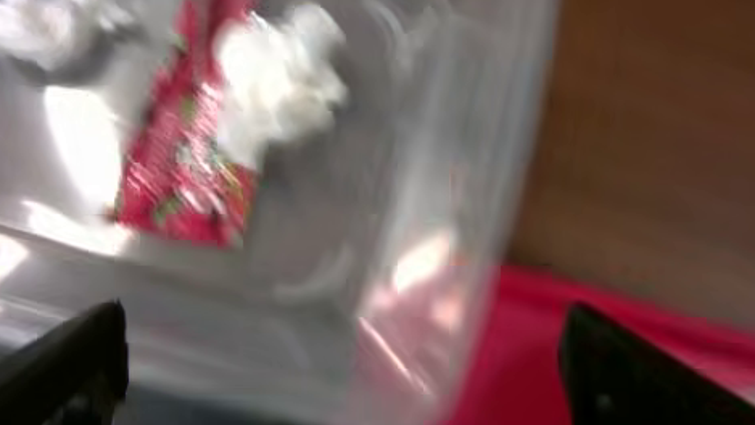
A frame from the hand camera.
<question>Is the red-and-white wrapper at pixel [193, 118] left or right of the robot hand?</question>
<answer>left</answer>
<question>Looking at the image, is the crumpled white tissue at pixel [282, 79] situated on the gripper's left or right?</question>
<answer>left</answer>
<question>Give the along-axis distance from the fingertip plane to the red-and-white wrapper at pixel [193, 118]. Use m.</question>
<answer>0.14 meters</answer>
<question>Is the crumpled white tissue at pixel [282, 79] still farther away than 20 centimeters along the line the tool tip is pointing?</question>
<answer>no</answer>
